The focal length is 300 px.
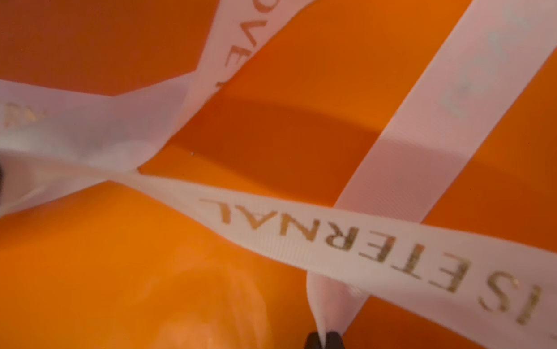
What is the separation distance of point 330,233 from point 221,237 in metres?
0.044

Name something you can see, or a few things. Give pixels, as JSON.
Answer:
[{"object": "cream ribbon", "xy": [365, 243]}]

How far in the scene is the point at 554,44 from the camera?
2.81 inches

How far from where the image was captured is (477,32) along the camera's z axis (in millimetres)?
79

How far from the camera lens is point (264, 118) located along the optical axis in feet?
0.339

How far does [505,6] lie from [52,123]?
0.486 ft

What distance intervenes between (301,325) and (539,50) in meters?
0.104

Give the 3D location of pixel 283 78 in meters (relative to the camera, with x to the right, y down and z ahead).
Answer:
(0.002, -0.030, 0.101)

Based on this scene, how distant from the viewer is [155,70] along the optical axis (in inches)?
4.66

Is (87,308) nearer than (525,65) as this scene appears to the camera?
No

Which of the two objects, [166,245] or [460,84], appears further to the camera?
[166,245]

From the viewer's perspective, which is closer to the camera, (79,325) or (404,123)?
(404,123)

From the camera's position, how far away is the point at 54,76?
0.128 metres

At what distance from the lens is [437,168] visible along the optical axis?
85 millimetres

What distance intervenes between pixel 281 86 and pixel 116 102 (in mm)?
57

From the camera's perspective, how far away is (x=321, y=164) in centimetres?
9.7

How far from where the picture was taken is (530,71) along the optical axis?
0.074 meters

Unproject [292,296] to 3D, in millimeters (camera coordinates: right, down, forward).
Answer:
(5, 38, 100)
